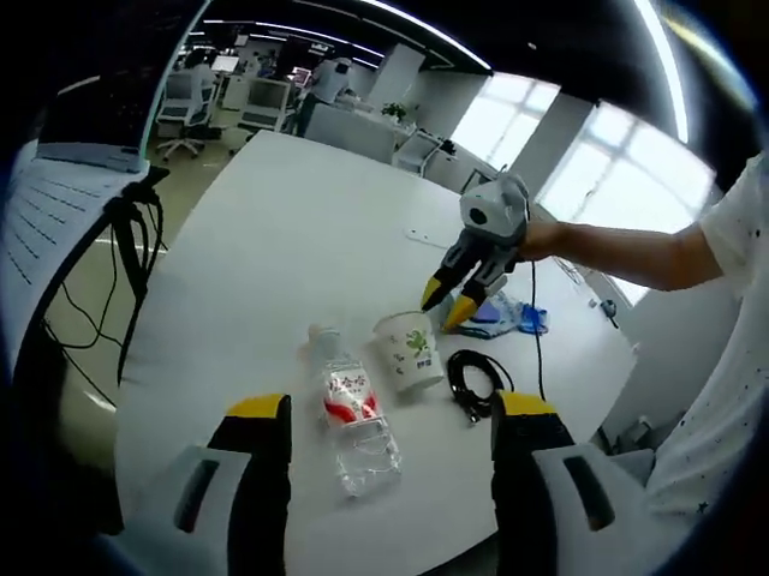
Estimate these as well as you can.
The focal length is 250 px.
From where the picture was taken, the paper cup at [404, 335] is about 26.9cm away.
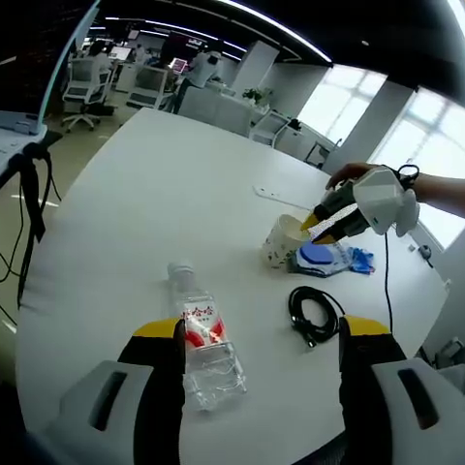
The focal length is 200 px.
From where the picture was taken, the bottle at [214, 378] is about 15.5cm away.
